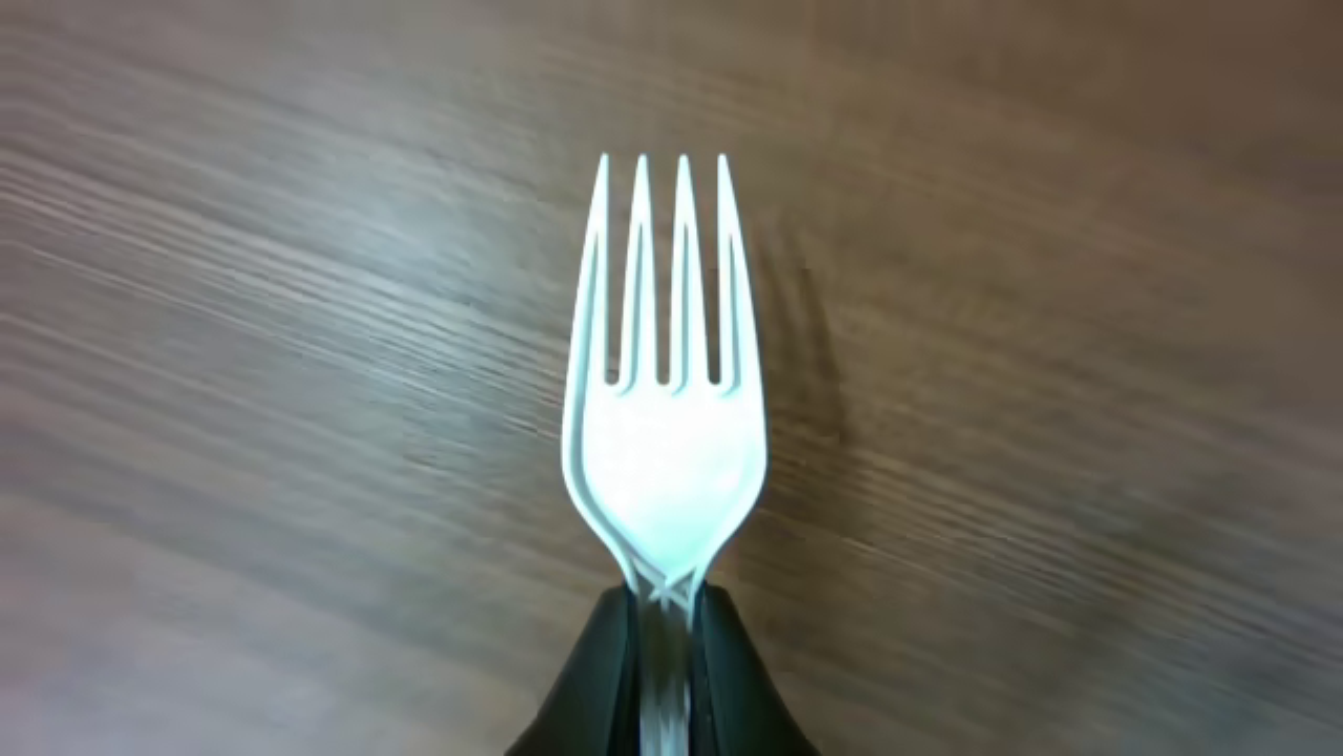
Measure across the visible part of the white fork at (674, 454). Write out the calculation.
Actual span ≈ 3.1 cm
Opposite edges: (563, 454), (766, 454)
Span in the image = 766 − 563 = 203 px
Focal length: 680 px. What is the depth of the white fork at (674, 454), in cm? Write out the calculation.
Depth = focal length × actual span / span in the image = 680 × 3.1 / 203 = 10.4 cm
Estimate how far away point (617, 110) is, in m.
0.14
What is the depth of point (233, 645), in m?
0.14
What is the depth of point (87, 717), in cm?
13.7
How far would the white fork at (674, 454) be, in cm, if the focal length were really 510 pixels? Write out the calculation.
Depth = focal length × actual span / span in the image = 510 × 3.1 / 203 = 7.8 cm
